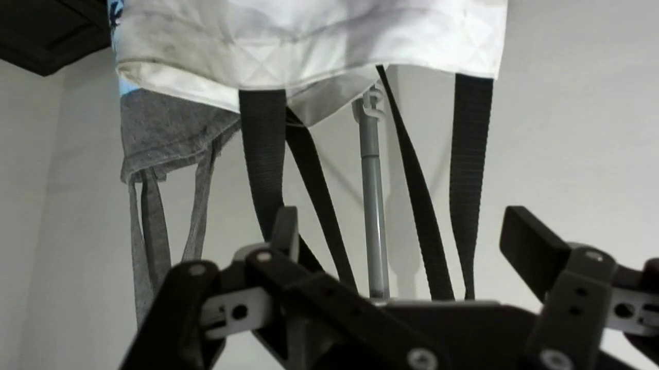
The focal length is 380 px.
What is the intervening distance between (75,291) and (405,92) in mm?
1099

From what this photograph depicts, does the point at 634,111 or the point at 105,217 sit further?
the point at 105,217

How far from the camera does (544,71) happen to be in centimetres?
61.1

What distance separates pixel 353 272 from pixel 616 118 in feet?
1.563

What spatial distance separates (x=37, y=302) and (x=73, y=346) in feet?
0.850

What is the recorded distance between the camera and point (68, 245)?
1185mm

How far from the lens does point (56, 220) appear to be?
1.245 meters

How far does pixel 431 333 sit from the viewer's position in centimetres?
8.7

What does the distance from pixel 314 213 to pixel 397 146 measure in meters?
0.212

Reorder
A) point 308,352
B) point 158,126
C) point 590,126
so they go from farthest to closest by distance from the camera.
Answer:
point 590,126 → point 158,126 → point 308,352

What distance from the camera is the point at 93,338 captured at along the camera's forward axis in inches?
40.70

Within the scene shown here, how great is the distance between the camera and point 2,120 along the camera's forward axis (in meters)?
1.233

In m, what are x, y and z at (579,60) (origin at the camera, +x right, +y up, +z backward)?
(0.387, 0.196, -0.590)

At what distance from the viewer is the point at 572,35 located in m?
0.603

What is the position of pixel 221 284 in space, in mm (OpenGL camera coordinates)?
(-33, -29, -112)

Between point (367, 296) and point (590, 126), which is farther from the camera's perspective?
point (367, 296)

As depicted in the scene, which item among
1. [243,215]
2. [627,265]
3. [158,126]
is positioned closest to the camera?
[158,126]

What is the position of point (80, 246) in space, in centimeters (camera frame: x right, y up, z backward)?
(-76.8, -18.7, -115.3)

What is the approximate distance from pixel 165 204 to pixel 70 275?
1.478 feet

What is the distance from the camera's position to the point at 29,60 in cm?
113.2

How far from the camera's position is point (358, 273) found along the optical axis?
0.689 m

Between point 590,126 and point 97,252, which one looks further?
point 97,252

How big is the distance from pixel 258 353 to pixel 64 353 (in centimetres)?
71.8
